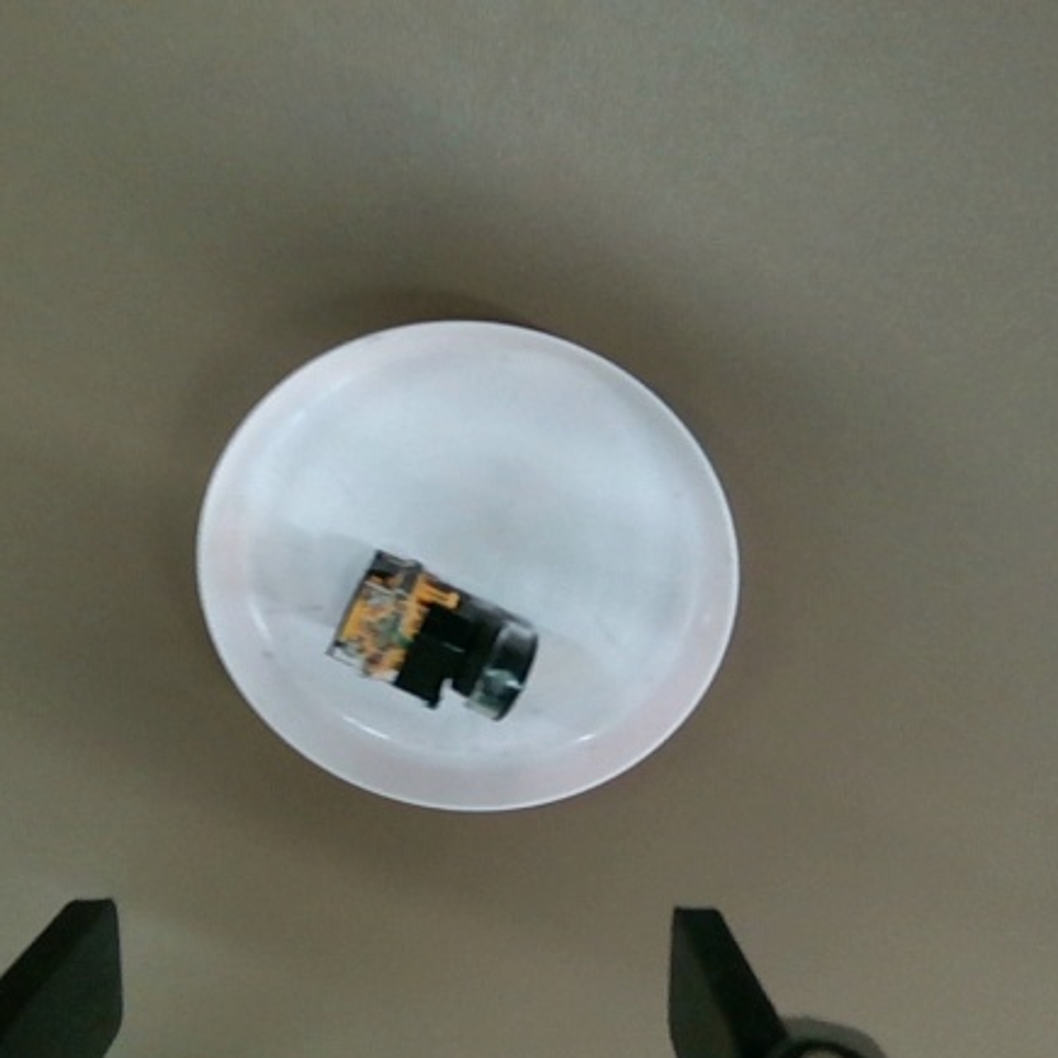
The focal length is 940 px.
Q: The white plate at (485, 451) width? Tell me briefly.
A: The white plate at (485, 451): about 185 mm.
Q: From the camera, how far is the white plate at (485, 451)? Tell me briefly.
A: Its depth is about 315 mm.
